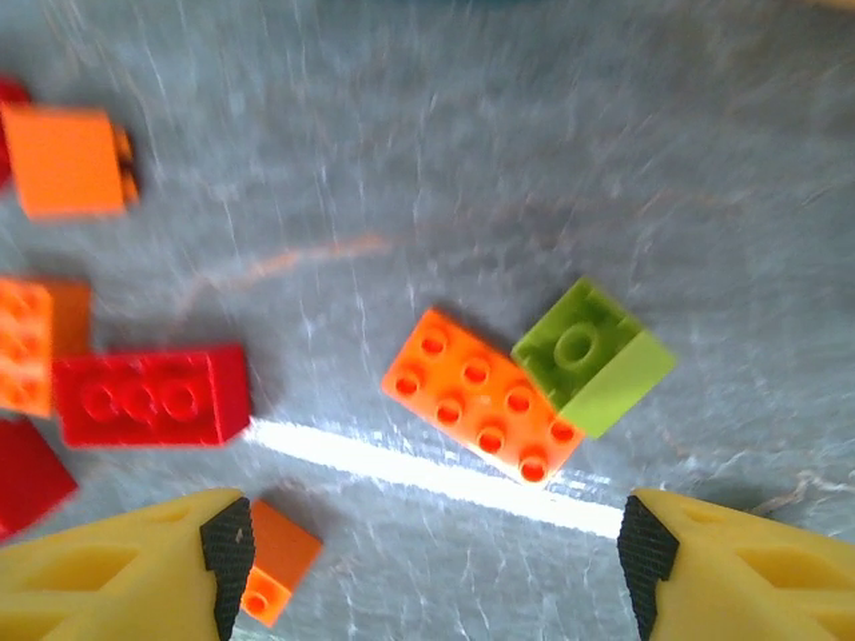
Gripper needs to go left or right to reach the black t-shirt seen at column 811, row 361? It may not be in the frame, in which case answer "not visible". not visible
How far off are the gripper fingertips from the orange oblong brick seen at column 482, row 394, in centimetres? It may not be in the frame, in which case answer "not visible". 7.6 cm, roughly.
